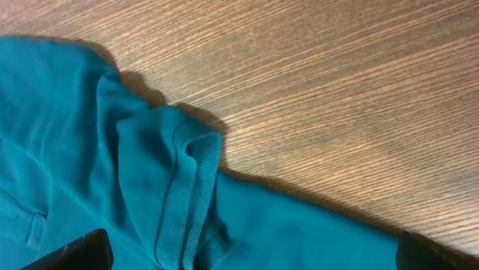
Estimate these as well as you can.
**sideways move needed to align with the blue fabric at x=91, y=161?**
The side offset from the fingertips to the blue fabric at x=91, y=161 works out to 14.6 cm to the left.

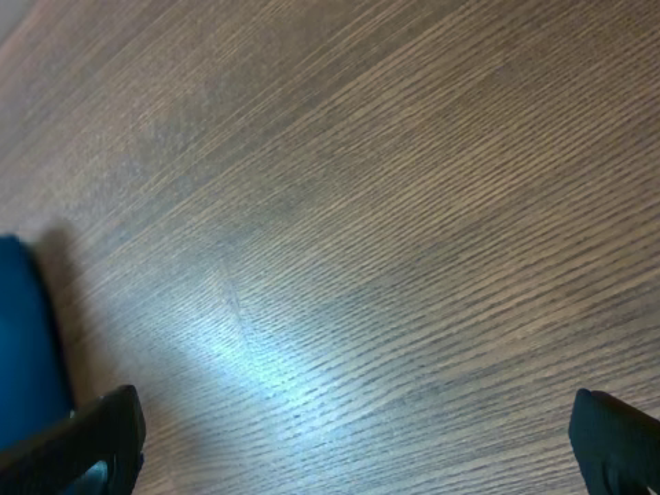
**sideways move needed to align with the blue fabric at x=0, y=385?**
The side offset from the fingertips to the blue fabric at x=0, y=385 works out to 20.9 cm to the left.

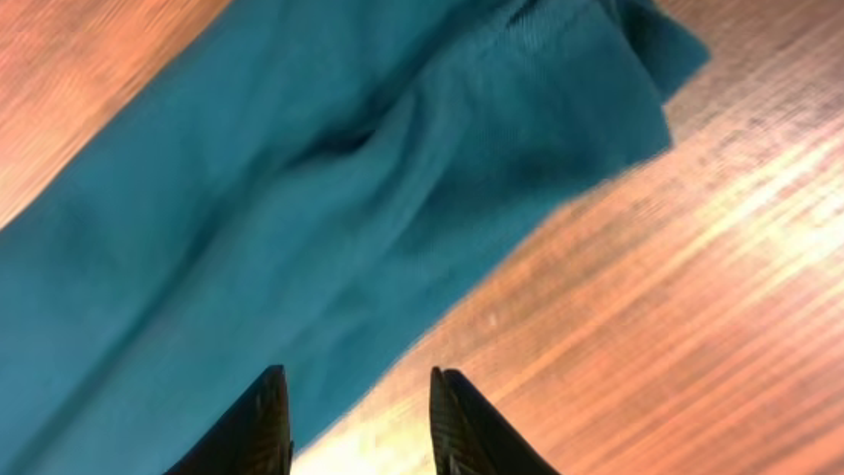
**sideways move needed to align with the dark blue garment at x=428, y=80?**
The side offset from the fingertips to the dark blue garment at x=428, y=80 works out to 2.0 cm to the right.

